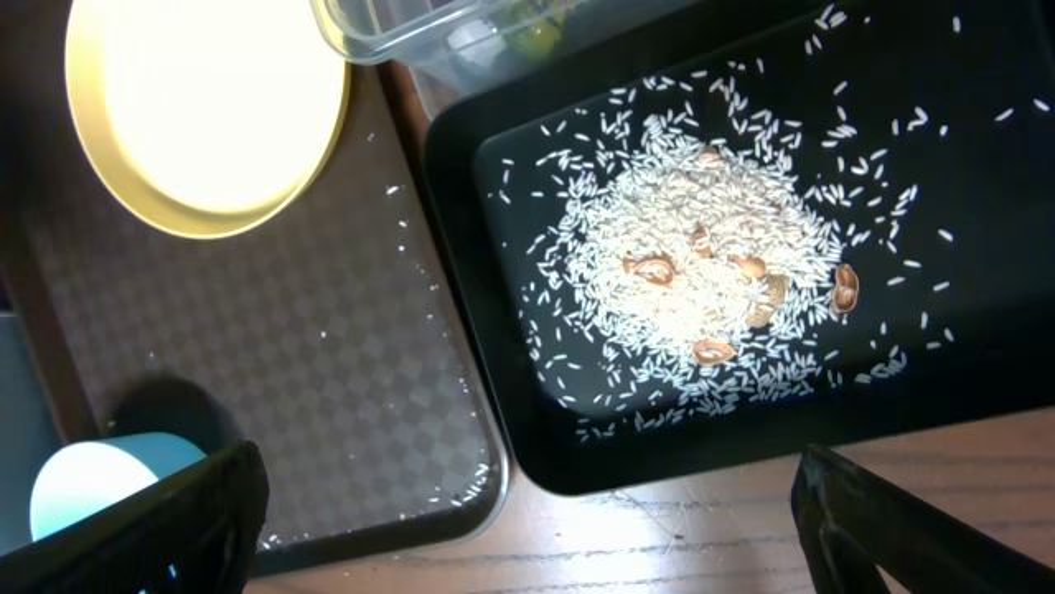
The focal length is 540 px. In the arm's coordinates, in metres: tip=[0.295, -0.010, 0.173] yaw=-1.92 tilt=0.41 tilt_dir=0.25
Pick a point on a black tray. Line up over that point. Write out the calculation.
Black tray: at (973, 73)
Going straight down, the gripper lands at: (610, 334)
Gap right in the picture ≈ 0.147 m
Gap up in the picture ≈ 0.116 m
Picture right, in the arm's axes = (cos(yaw), sin(yaw)) = (cos(-1.92), sin(-1.92)) = (-0.342, -0.940)
Picture up, in the arm's axes = (-sin(yaw), cos(yaw)) = (0.940, -0.342)
Move = gap right × picture right + gap up × picture up = 0.147 × (-0.342, -0.940) + 0.116 × (0.940, -0.342) = (0.059, -0.178) m
Goal = tip + move = (0.295, -0.010) + (0.059, -0.178) = (0.354, -0.188) m
Distance to move = √(0.059² + (-0.178)²) = 0.188 m
Lined up to begin with (within 0.02 m)? 0.188 ≥ 0.02, so no
